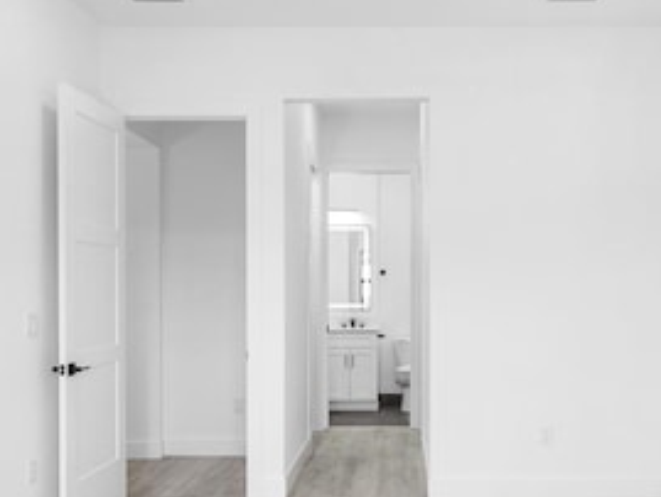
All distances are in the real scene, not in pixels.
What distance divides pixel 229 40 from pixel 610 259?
2.59 meters

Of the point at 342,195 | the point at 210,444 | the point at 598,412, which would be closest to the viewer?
the point at 598,412

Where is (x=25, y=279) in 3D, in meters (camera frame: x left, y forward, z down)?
(1.40, 3.74, 0.16)

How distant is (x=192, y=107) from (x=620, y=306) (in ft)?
9.14

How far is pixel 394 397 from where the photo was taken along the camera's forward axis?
8575 mm

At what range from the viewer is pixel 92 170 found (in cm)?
420

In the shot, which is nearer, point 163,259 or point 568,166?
point 568,166

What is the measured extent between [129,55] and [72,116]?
3.11 feet

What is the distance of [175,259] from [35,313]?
7.34ft

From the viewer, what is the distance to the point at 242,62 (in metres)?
4.75

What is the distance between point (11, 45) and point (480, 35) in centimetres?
252

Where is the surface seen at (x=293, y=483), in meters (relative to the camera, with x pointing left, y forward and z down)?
(0.23, 4.87, 1.50)

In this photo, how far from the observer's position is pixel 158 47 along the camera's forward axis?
480cm

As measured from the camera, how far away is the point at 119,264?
4510 mm

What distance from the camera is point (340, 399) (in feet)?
26.1

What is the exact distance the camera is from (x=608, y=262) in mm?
4491

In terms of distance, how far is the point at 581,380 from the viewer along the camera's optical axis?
4.45 metres

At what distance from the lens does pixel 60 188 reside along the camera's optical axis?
3.88 metres

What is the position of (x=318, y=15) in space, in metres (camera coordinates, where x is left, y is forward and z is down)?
(0.05, 4.52, -1.29)

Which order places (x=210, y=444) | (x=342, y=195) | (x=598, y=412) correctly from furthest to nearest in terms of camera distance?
(x=342, y=195) > (x=210, y=444) > (x=598, y=412)

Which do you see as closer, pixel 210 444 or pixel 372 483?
pixel 372 483

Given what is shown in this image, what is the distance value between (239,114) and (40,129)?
1192 mm
